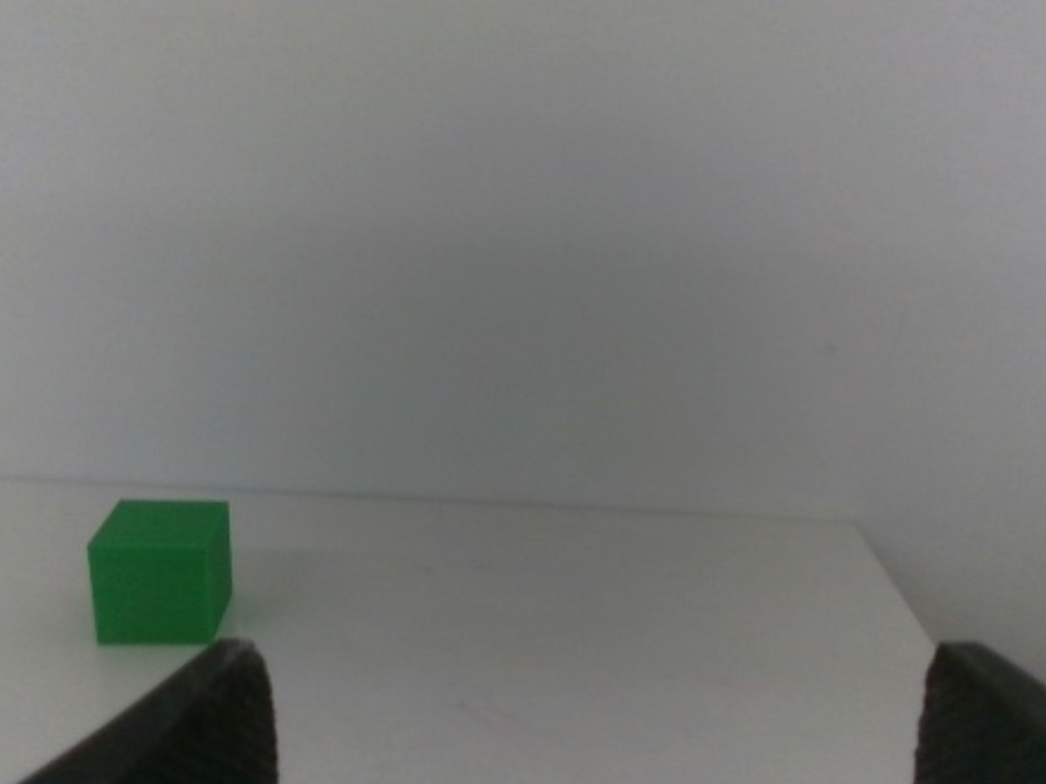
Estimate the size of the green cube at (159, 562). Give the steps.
Actual span: about 6.7 cm
Opposite edges: (159, 500), (159, 643)
Apparent span = 643 - 500 = 143 px
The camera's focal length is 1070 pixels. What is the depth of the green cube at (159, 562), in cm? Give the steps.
Depth = focal length * actual span / apparent span = 1070 * 6.7 / 143 = 50.1 cm
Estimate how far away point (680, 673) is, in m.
0.501
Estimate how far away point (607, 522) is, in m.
0.648
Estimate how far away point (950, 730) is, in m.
0.111
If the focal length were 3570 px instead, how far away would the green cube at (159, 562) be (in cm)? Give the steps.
Depth = focal length * actual span / apparent span = 3570 * 6.7 / 143 = 167.3 cm
